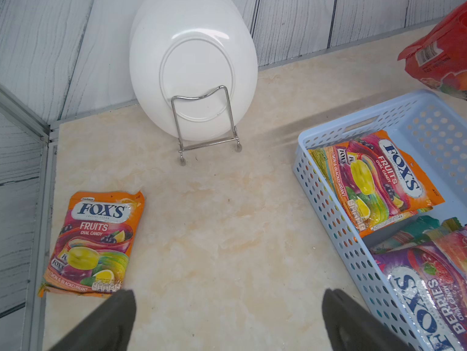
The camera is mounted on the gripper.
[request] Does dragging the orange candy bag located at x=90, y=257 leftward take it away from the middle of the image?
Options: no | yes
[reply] yes
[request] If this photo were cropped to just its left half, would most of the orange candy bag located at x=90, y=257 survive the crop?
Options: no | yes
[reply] yes
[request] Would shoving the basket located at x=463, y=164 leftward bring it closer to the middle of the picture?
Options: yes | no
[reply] yes
